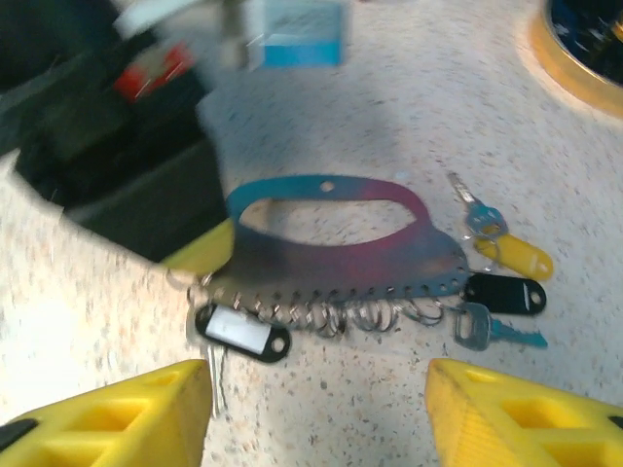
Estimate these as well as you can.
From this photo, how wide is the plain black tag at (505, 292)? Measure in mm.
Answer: 21 mm
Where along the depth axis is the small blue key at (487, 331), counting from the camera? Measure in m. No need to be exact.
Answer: 0.21 m
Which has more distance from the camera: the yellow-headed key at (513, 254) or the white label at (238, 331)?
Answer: the yellow-headed key
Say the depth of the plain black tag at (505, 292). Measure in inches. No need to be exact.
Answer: 8 in
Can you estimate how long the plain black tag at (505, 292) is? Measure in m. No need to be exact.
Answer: 0.05 m
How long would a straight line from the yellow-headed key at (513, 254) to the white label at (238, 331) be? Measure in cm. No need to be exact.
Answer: 16 cm
